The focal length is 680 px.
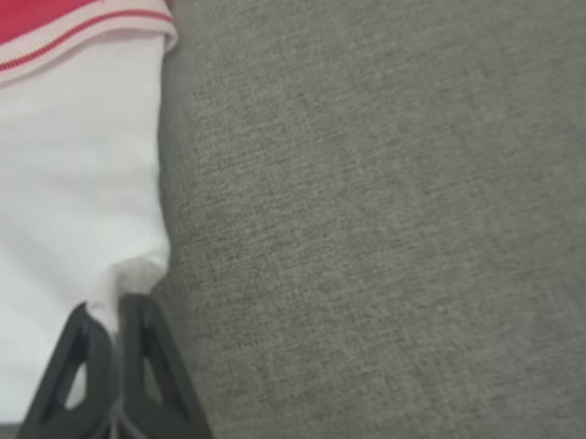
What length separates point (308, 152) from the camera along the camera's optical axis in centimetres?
16.3

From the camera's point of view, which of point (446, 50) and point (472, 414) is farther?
point (446, 50)

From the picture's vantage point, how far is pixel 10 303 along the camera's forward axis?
0.435ft

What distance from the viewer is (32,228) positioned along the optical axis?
142 mm

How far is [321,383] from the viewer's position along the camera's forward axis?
138 mm

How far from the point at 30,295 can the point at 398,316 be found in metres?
0.074

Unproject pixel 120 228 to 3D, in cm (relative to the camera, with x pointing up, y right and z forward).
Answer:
(-0.2, -3.6, 14.2)

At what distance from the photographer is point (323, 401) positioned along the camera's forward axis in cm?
13.7

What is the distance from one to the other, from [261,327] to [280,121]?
0.052 meters

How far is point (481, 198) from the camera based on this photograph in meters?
0.155

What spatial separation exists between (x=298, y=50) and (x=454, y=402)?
91 mm

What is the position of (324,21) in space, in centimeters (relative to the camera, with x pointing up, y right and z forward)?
(4.9, 0.7, 18.0)

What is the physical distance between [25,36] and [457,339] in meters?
0.129

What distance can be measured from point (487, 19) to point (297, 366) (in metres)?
0.094

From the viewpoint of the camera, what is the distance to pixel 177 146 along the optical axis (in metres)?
0.167

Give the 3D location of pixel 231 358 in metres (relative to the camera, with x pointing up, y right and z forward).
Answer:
(-0.029, -0.012, 0.141)

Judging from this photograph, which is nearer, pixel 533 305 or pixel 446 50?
pixel 533 305

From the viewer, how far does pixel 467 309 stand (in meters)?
0.143

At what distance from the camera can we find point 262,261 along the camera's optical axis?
0.495 feet

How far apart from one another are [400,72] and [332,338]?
6.7 cm
